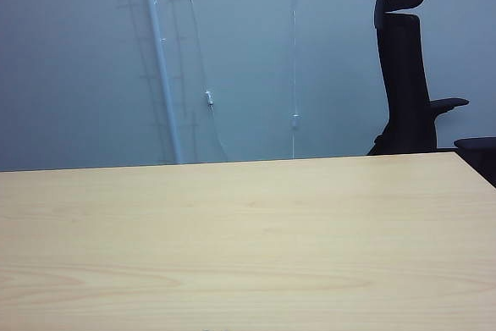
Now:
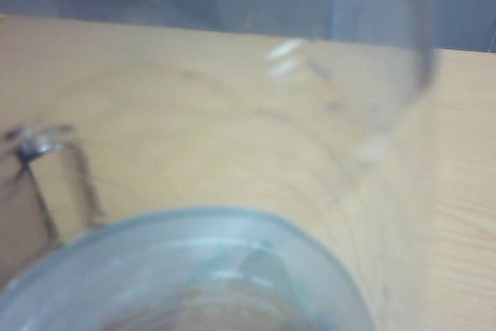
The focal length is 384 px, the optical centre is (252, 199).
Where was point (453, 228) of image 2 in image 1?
[159, 283]
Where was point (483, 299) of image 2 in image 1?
[159, 320]
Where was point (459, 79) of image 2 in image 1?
[206, 182]
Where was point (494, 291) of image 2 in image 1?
[168, 314]
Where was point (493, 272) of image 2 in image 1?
[172, 303]
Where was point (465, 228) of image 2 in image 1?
[166, 281]
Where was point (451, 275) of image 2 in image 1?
[146, 311]
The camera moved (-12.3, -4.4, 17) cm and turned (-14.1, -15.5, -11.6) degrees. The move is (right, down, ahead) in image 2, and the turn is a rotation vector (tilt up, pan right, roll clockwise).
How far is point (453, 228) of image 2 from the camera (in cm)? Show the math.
In image 1: (159, 283)
Lens distortion: small
With the camera's turn undone = (159, 283) rotated by (14.1, 15.5, 11.6) degrees = (260, 177)
Parallax in x = 260 - 453 = -193 px
Pixels from centre = 260 - 252 = 8 px
Depth = (focal length * move right - pixels from centre * move ahead) / parallax = (384 * (-12.3) - 8 * 17) / (-193) = (-4723.2 - 136) / (-193) = -4859.2 / (-193) = 25.2 cm
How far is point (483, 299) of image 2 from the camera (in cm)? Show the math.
In image 1: (159, 320)
Lens distortion: small
With the camera's turn undone = (159, 320) rotated by (14.1, 15.5, 11.6) degrees = (255, 210)
Parallax in x = 255 - 483 = -228 px
Pixels from centre = 255 - 252 = 3 px
Depth = (focal length * move right - pixels from centre * move ahead) / parallax = (384 * (-12.3) - 3 * 17) / (-228) = (-4723.2 - 51) / (-228) = -4774.2 / (-228) = 20.9 cm
